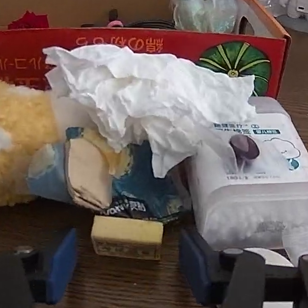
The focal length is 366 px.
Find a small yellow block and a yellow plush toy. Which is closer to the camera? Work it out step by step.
Small yellow block: pixel (126, 237), depth ≈ 13.8 cm
Yellow plush toy: pixel (10, 132), depth ≈ 16.8 cm
Depths: 13.8 < 16.8
Answer: small yellow block
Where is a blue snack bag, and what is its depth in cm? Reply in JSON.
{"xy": [127, 192], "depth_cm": 17.9}
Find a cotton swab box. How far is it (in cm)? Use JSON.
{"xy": [260, 181], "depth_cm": 15.2}
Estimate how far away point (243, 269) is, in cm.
8.4
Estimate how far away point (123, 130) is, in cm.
16.9
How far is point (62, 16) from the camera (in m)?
0.440
